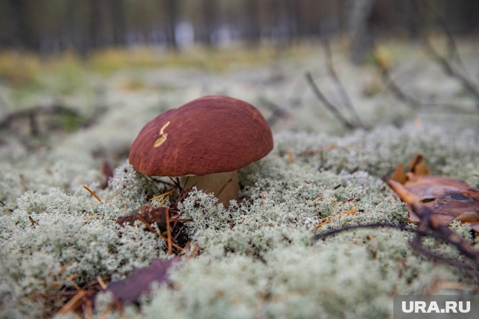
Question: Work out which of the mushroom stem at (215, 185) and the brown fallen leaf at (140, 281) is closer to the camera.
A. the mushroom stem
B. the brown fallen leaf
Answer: B.

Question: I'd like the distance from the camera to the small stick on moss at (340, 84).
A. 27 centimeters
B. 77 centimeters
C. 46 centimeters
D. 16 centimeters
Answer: C.

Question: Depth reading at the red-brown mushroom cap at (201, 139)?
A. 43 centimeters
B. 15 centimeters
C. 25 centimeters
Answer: C.

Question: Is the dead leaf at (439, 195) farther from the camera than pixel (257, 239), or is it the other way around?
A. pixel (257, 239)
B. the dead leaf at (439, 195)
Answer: B.

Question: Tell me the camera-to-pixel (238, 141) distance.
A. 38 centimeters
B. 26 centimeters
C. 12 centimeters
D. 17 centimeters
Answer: B.

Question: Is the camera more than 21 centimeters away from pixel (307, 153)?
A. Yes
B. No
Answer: A.

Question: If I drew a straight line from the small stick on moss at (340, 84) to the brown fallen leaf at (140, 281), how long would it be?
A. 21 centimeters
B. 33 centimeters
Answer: B.

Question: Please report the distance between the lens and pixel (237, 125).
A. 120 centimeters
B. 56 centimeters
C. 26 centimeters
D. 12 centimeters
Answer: C.

